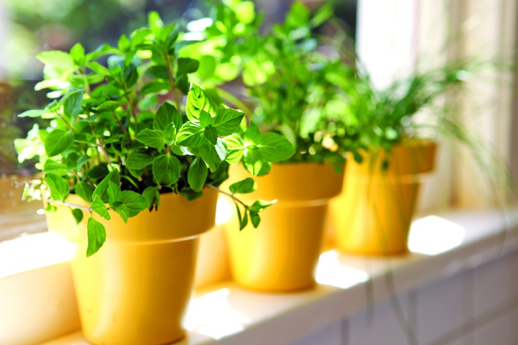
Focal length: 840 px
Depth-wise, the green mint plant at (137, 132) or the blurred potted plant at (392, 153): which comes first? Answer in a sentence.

Measured from the camera, the closer of the green mint plant at (137, 132) and the blurred potted plant at (392, 153) is the green mint plant.

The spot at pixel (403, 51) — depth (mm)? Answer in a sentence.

The spot at pixel (403, 51) appears at a camera distance of 1080 millimetres.

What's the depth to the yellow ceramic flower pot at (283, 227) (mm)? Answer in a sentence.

The yellow ceramic flower pot at (283, 227) lies at roughly 741 millimetres from the camera.

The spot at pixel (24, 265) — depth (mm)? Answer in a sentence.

Relative to the camera, the spot at pixel (24, 265) sits at a depth of 668 millimetres.

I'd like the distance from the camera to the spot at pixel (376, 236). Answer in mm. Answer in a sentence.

Along the camera's viewing axis, the spot at pixel (376, 236) is 885 millimetres out.

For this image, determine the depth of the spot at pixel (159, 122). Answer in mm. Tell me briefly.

The depth of the spot at pixel (159, 122) is 564 millimetres.

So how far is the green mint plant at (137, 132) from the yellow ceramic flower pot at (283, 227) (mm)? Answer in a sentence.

Taking depth into account, the green mint plant at (137, 132) and the yellow ceramic flower pot at (283, 227) are 188 millimetres apart.

